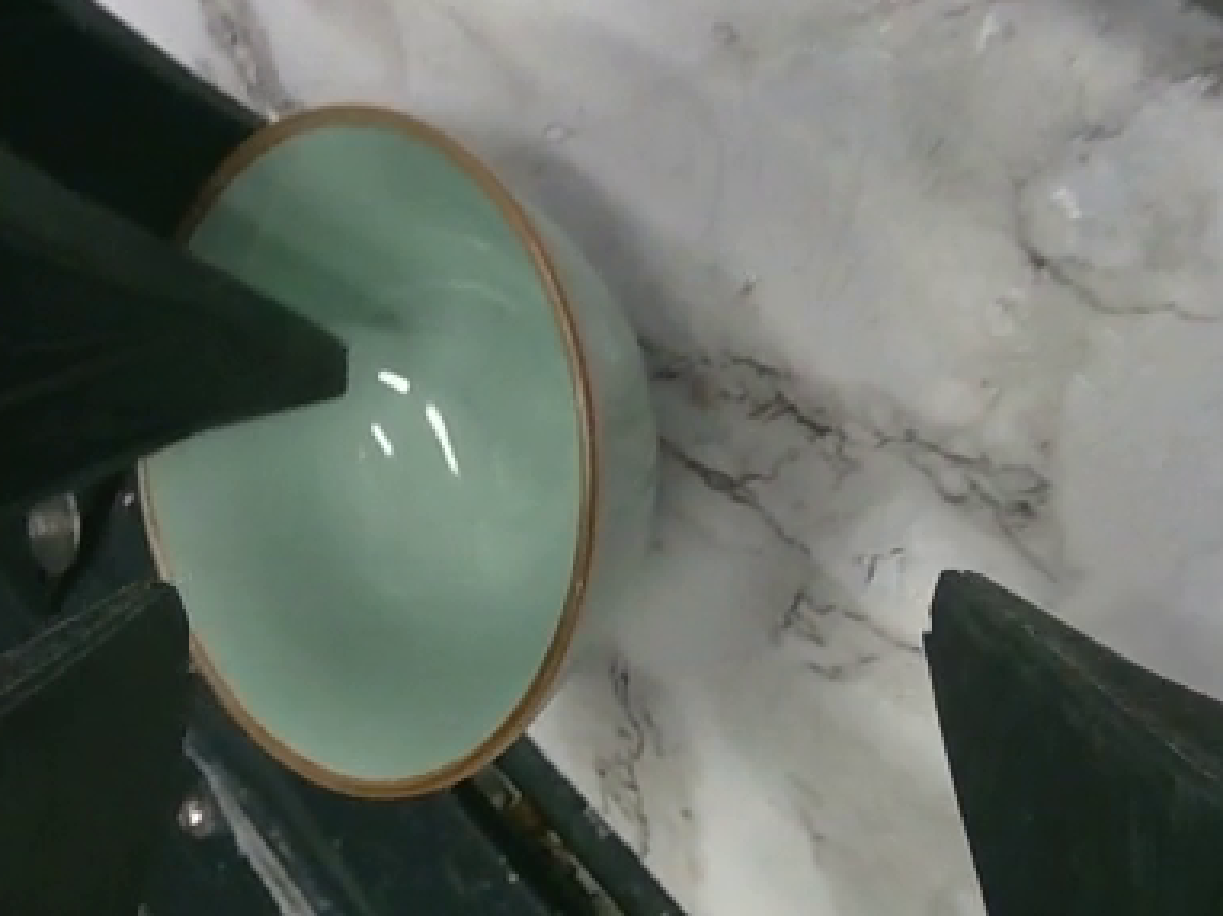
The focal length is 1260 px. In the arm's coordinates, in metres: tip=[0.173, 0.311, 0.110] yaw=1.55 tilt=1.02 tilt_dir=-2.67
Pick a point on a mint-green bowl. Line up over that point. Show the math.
Mint-green bowl: at (408, 494)
Where the gripper would land: (902, 531)
Gap right in the image ≈ -0.102 m
Gap up in the image ≈ 0.005 m
Image right, in the arm's axes = (cos(yaw), sin(yaw)) = (cos(1.55), sin(1.55)) = (0.021, 1.000)
Image up, in the arm's axes = (-sin(yaw), cos(yaw)) = (-1.000, 0.021)
Move = gap right × image right + gap up × image up = -0.102 × (0.021, 1.000) + 0.005 × (-1.000, 0.021) = (-0.007, -0.102) m
Goal = tip + move = (0.173, 0.311) + (-0.007, -0.102) = (0.166, 0.209) m
Length of the move = √((-0.007)² + (-0.102)²) = 0.102 m
Lined up before moving (within 0.02 m)? 0.102 ≥ 0.02, so no
